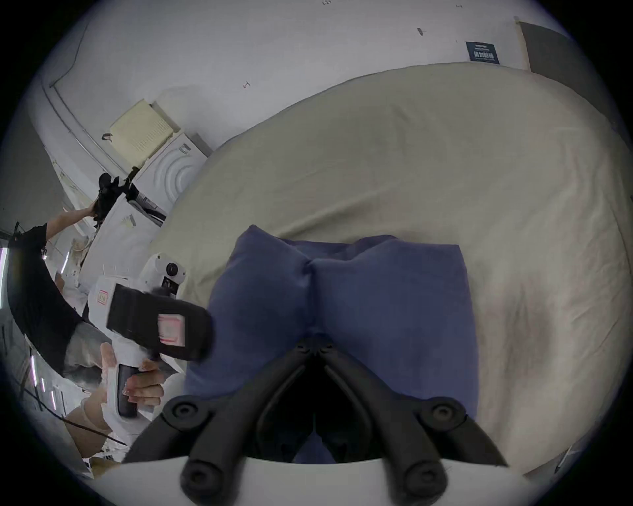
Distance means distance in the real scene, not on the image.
The estimated distance from pixel 321,292 to pixel 443,352 is 89 millimeters.
Of the two, pixel 370,196 and pixel 381,96, the one nearest the camera is pixel 370,196.
Pixel 370,196 and pixel 381,96 are 353 millimeters apart.
A string stretched from pixel 293,372 to pixel 451,221 would measure 151 millimeters.
The photo places pixel 443,352 at a depth of 80 millimeters.
The distance between the lens and pixel 293,372 is 69 millimeters.
Pixel 179,192 appears at a camera distance of 983 millimeters.
From the viewpoint of this photo, pixel 321,292 is 129 millimeters away.
